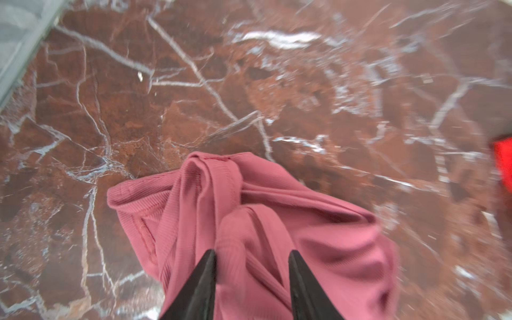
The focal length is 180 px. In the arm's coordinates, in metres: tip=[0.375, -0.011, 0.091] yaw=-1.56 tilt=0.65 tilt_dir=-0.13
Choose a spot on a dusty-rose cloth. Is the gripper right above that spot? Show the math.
Dusty-rose cloth: at (232, 204)
Where the gripper would land: (244, 231)
Error right in the image ~ -0.012 m
Error up in the image ~ 0.026 m
Image right, in the arm's axes = (cos(yaw), sin(yaw)) = (cos(-1.56), sin(-1.56)) = (0.011, -1.000)
Image up, in the arm's axes = (-sin(yaw), cos(yaw)) = (1.000, 0.011)
Move = error right * image right + error up * image up = -0.012 * (0.011, -1.000) + 0.026 * (1.000, 0.011) = (0.026, 0.012) m
Goal = tip + move = (0.375, -0.011) + (0.026, 0.012) = (0.401, 0.001) m
Length of the move = sqrt(0.026**2 + 0.012**2) = 0.029 m
Lined up (within 0.02 m)? 0.029 >= 0.02, so no
